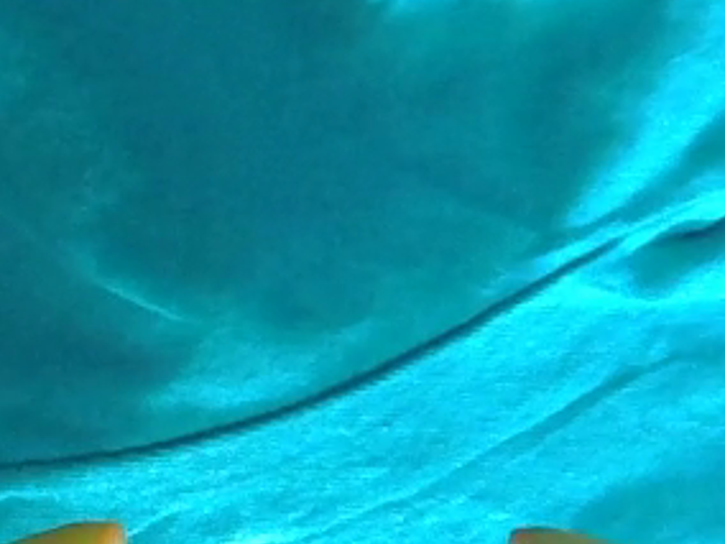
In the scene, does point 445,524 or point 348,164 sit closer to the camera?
point 348,164

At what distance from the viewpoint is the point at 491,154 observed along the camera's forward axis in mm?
139

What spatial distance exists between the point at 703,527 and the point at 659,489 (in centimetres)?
1.5

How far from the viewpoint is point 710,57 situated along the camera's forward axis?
0.137 m

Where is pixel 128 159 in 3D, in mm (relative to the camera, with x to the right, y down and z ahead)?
(-30, -15, 127)

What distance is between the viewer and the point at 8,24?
11.9cm

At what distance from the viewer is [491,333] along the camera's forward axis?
5.66 inches

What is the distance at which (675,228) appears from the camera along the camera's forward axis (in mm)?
157

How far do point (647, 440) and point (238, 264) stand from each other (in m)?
0.089

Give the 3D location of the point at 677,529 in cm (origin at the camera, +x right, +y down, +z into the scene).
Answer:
(5.9, 4.8, 19.2)

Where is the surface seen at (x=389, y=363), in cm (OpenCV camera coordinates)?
(0.4, 1.3, 14.2)

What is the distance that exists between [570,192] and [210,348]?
55 mm

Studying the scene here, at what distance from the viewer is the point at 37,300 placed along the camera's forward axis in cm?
12.8

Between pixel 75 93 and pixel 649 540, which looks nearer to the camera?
pixel 75 93

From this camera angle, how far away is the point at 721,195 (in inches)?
5.95

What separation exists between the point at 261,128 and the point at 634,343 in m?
0.076

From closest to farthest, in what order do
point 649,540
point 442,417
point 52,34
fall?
point 52,34 < point 442,417 < point 649,540

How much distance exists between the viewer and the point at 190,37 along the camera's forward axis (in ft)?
0.412

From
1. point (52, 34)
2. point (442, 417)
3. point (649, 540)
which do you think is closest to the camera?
point (52, 34)

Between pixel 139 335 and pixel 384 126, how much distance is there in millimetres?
43

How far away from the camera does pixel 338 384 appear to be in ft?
0.463
